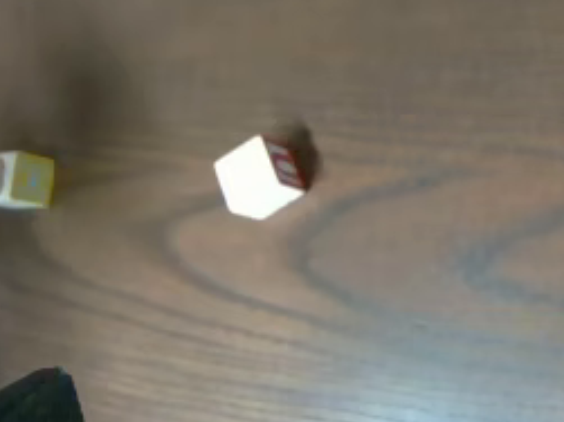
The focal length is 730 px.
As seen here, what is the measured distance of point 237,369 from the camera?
39.7 cm

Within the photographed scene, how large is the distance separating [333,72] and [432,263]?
4.73 inches

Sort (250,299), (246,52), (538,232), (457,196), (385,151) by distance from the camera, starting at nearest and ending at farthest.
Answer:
1. (538,232)
2. (457,196)
3. (385,151)
4. (250,299)
5. (246,52)

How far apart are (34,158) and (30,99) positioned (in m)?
0.059

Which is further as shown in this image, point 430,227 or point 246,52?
point 246,52

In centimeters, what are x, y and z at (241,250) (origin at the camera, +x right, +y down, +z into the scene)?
(-1.9, 2.1, 40.8)

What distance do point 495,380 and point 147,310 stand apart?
205 mm

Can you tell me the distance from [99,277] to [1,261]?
8.6cm

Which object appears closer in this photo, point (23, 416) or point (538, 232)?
point (23, 416)

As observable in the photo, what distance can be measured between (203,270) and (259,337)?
5.3 centimetres

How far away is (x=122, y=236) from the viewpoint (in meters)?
0.457

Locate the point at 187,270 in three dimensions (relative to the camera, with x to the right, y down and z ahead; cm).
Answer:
(-4.9, 3.2, 42.6)

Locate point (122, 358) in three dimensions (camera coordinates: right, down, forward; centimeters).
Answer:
(-8.6, 8.1, 44.0)

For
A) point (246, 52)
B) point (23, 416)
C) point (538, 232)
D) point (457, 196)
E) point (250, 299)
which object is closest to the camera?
point (23, 416)

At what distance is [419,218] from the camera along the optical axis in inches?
13.95

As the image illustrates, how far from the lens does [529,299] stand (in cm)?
31.8

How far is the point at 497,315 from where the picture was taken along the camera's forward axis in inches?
12.80

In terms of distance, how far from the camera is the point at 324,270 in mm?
378

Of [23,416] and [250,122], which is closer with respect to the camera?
[23,416]

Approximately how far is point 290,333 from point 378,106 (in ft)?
0.409

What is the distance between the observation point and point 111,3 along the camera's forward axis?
49.9cm

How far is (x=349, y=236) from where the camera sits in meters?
0.373

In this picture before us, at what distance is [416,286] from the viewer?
0.349m
